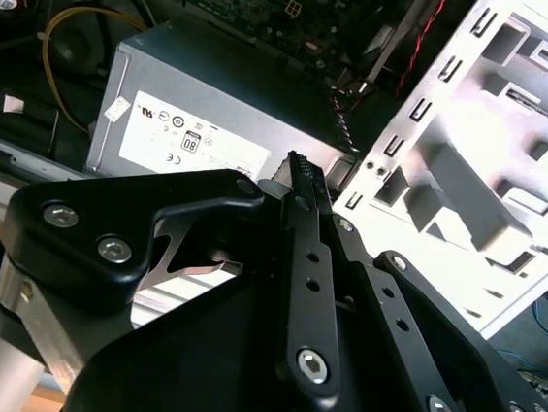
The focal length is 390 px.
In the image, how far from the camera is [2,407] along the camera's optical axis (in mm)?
383

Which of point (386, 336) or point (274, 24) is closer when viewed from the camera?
point (386, 336)

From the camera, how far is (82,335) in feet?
0.224

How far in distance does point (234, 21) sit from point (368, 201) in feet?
0.637

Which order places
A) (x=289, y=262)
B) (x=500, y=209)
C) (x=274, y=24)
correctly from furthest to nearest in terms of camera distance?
(x=274, y=24), (x=500, y=209), (x=289, y=262)

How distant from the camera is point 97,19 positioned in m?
0.318

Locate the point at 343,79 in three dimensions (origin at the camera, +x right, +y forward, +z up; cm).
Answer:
(5.5, 29.9, 9.9)

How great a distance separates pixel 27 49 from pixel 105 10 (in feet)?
0.289

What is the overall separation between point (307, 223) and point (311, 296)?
3.5cm

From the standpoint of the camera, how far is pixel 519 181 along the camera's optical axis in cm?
38.8

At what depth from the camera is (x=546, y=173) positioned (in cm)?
38.2

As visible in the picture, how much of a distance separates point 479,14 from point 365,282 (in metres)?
0.137

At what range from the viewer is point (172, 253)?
0.338ft

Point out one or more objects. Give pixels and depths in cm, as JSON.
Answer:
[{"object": "power supply", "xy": [206, 118], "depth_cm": 20.7}, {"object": "pale moulded tray", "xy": [505, 118], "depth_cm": 35.4}]

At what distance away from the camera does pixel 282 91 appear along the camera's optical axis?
25.5 centimetres

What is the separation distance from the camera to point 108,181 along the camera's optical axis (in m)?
0.092

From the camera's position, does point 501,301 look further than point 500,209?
Yes

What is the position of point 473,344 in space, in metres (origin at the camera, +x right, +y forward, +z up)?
(0.048, 0.093, -0.034)
